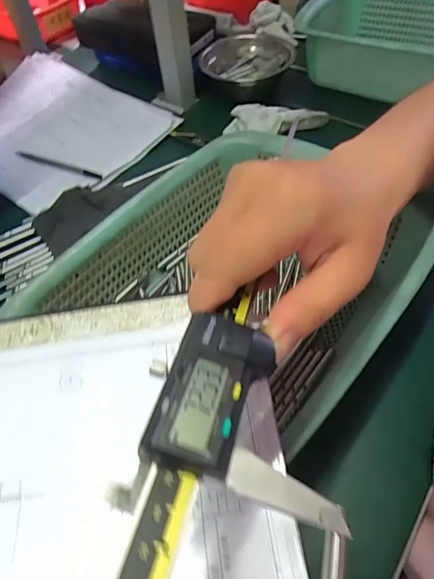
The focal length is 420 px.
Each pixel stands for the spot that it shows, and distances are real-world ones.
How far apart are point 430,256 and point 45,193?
401 millimetres

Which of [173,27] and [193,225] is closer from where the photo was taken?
[193,225]

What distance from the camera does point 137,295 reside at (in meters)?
0.373

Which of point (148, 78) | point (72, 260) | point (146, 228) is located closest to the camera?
point (72, 260)

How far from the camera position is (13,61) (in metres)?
0.704

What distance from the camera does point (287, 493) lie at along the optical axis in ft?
0.442

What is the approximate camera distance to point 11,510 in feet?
0.645

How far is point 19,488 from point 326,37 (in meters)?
0.517

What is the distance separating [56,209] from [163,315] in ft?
0.782

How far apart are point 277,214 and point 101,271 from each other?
0.711ft

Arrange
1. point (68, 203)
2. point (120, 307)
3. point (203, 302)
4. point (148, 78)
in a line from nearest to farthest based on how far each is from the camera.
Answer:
point (203, 302) < point (120, 307) < point (68, 203) < point (148, 78)

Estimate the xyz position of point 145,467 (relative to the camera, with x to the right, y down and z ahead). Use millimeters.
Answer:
(-23, 58, 135)

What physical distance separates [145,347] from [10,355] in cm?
8.0

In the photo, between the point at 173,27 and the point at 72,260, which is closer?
the point at 72,260

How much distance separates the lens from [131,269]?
369 millimetres

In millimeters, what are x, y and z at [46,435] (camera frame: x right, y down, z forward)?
(-89, 77, 218)

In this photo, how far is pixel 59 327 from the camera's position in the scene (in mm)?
261

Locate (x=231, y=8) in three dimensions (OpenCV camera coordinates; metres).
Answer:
(0.024, -0.460, 0.688)

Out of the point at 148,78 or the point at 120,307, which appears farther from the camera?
the point at 148,78

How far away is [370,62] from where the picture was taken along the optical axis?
480 mm

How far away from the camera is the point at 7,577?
17.9cm

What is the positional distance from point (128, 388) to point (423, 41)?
0.664 metres

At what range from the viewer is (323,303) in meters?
0.173
